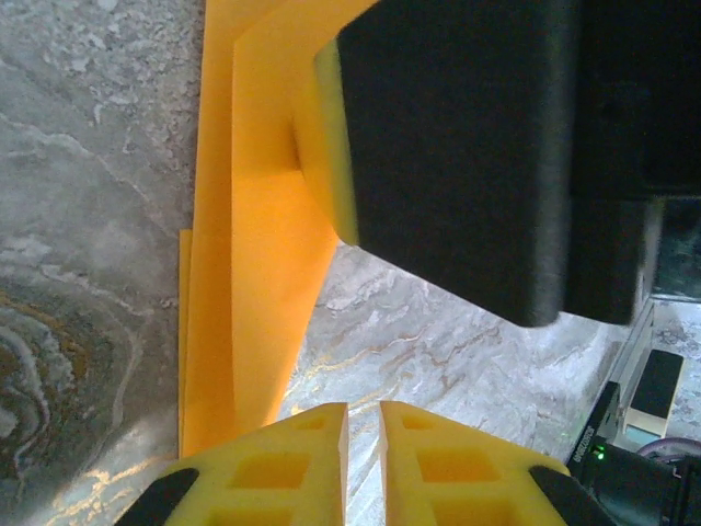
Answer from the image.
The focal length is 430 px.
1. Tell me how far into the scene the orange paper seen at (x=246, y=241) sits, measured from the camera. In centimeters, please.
10.5 cm.
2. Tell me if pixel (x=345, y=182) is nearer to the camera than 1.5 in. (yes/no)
No.
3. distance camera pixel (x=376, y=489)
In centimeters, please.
16.4 cm.
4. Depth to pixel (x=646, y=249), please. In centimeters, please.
6.4 cm.
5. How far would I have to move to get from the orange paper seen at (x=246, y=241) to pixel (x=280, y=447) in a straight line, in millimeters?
52 mm.
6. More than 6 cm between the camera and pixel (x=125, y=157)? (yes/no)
Yes.
